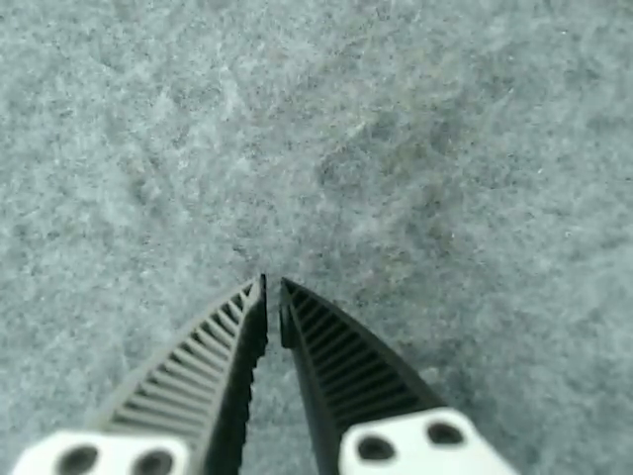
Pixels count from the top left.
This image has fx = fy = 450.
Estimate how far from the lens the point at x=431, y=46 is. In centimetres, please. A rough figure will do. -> 16cm.
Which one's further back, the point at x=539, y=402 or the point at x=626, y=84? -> The point at x=626, y=84.
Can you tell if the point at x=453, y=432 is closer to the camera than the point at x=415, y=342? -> Yes.
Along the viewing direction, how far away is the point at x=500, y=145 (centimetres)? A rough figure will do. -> 15cm.
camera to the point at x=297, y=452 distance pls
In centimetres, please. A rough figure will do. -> 13cm.
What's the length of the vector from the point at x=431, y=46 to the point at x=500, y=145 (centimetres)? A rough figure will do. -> 4cm.
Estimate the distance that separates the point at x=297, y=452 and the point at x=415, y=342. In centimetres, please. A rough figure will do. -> 5cm.
